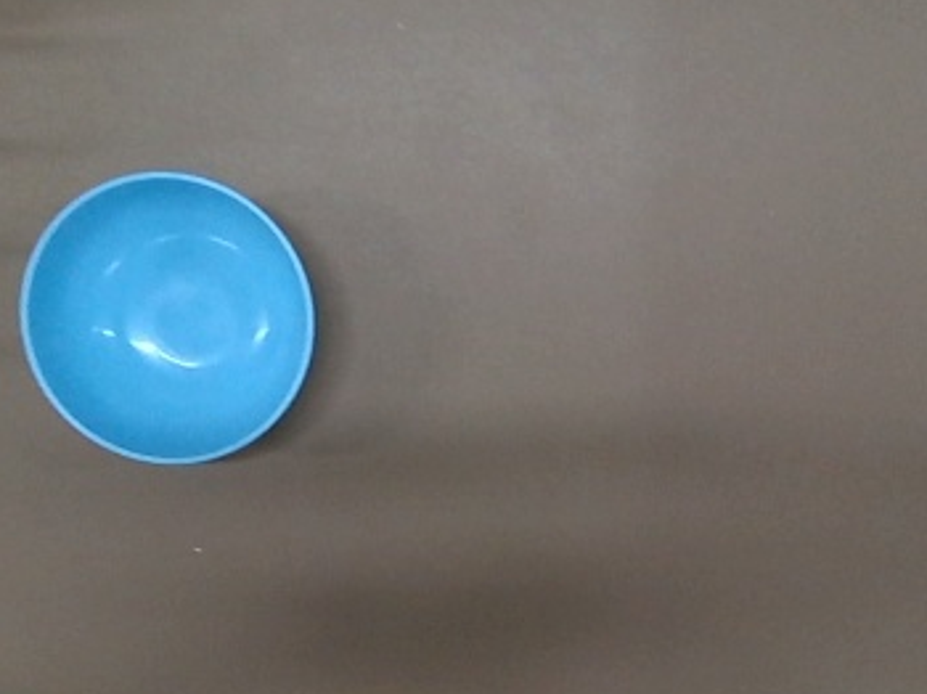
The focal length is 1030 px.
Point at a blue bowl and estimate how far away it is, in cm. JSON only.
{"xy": [162, 303], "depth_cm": 50.4}
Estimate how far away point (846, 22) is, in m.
0.504
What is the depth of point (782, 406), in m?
0.533
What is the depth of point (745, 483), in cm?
53.9
